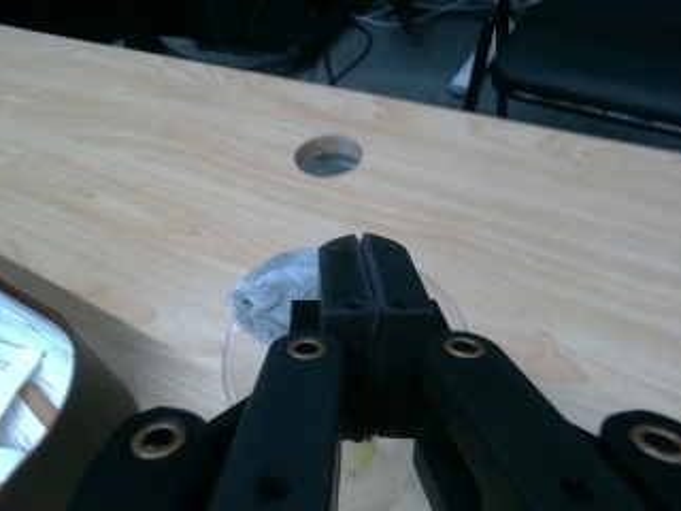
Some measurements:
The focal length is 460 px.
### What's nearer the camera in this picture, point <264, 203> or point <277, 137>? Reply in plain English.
Point <264, 203> is in front.

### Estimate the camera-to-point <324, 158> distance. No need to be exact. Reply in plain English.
I'd estimate 36 centimeters.

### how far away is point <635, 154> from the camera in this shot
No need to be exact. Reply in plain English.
Point <635, 154> sits about 32 centimeters away.

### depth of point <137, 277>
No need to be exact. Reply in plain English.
The camera is 28 centimeters from point <137, 277>.

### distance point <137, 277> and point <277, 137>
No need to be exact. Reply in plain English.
About 15 centimeters apart.

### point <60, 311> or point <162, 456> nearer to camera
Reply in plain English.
That would be point <162, 456>.

